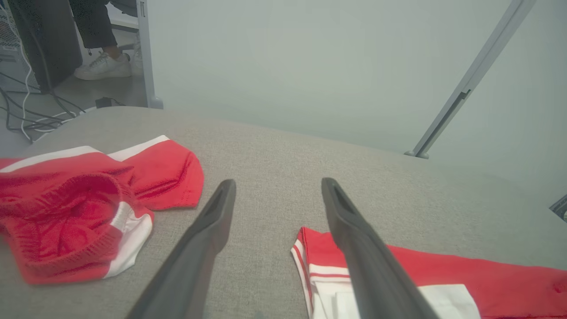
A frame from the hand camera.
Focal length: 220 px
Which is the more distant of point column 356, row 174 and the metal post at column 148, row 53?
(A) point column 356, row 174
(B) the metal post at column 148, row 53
(B) the metal post at column 148, row 53
